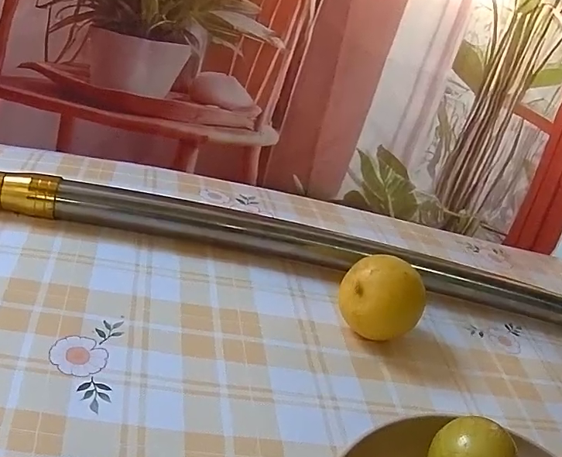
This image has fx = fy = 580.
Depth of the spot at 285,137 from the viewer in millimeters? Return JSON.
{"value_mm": 840}
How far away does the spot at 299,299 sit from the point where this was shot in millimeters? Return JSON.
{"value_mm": 394}
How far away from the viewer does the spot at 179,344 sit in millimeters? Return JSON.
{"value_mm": 317}
